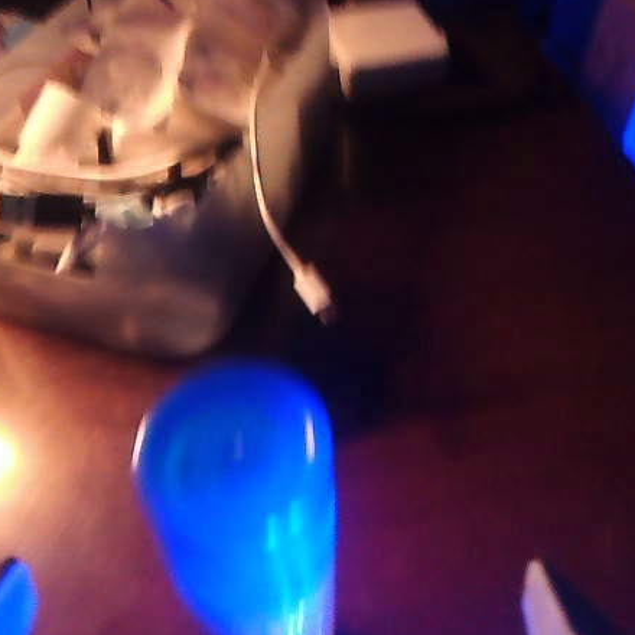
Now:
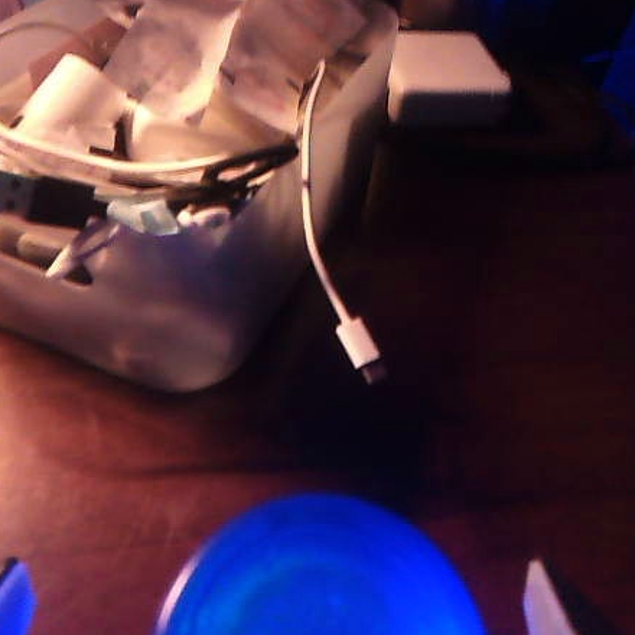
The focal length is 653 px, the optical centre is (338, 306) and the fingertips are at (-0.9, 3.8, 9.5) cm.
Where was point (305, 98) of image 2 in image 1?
[251, 92]
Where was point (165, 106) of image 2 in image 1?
[135, 117]
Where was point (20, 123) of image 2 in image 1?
[18, 151]
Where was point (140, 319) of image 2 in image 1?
[139, 300]
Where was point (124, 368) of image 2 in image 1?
[134, 344]
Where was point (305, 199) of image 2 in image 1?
[256, 179]
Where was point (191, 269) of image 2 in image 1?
[174, 251]
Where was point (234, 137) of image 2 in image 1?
[199, 136]
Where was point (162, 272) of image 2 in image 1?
[150, 256]
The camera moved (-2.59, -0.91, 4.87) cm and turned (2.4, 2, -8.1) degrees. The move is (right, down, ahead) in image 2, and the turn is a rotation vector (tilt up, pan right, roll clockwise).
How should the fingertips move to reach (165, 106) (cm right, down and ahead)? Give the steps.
Match in image 1: (135, 117)
Lens distortion: small
Without the rotation = (135, 117) rotated by (-2.4, -2, 8.1) degrees = (139, 116)
Disparity in x = 139 - 165 = -26 px
Pixels from centre = 139 - 338 = -199 px
Depth = (focal length * move right - pixels from centre * move ahead) / disparity = (653 * (-2.59) - (-199) * 4.87) / (-26) = (-1691.27 - (-969.13)) / (-26) = -722.14 / (-26) = 27.8 cm
Right of the camera = (x - centre x) * depth / focal length = (165 - 338) * 27.8 / 653 = -7.4 cm
Down from the camera = (y - centre y) * depth / focal length = (106 - 306) * 27.8 / 653 = -8.5 cm
From the fingertips = (right, down, depth) - fingertips = (-7.4, -8.5, 27.8) - (-0.9, 3.8, 9.5) = (-6.5, -12.3, 18.3) cm
Would closing now pinch that exact spot? no
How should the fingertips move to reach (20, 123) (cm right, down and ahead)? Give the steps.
Match in image 1: (18, 151)
Lens distortion: small
Without the rotation = (18, 151) rotated by (-2.4, -2, 8.1) degrees = (16, 132)
Disparity in y = 132 - 123 = 9 px, too small to triangulate
Depth by eye ≈ 27.6 cm
Right of the camera = (x - centre x) * depth / focal length = (20 - 338) * 27.6 / 653 = -13.4 cm
Down from the camera = (y - centre y) * depth / focal length = (123 - 306) * 27.6 / 653 = -7.7 cm
From the fingertips = (right, down, depth) - fingertips = (-13.4, -7.7, 27.6) - (-0.9, 3.8, 9.5) = (-12.5, -11.5, 18.1) cm
Would closing now pinch that exact spot? no
